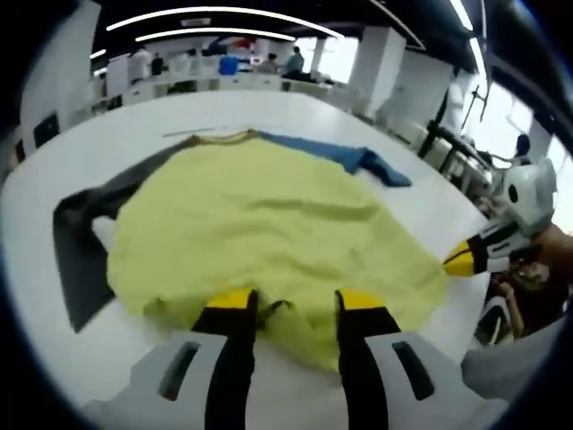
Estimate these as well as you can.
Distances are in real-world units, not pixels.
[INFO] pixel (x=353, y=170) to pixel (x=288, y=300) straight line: 25.3 cm.
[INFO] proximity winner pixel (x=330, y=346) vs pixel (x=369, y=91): Pixel (x=330, y=346).
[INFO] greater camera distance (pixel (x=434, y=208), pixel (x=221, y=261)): Pixel (x=434, y=208).
